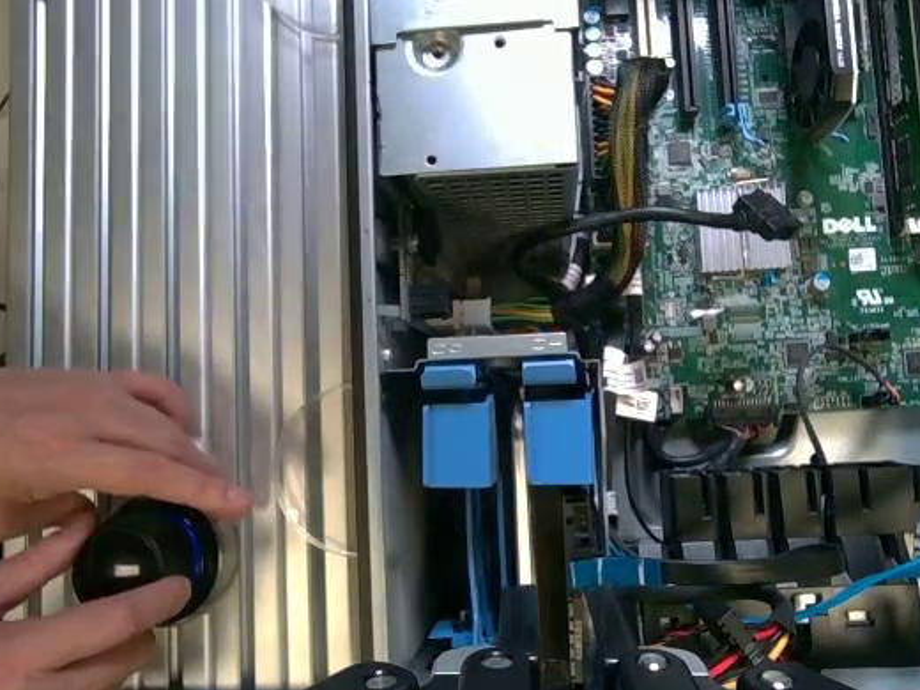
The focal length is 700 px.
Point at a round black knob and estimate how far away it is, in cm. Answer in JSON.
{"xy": [153, 540], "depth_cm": 33.7}
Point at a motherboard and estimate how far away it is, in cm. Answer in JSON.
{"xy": [853, 85], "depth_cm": 28.9}
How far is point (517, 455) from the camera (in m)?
0.226
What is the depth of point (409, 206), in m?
0.244
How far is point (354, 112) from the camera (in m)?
0.217
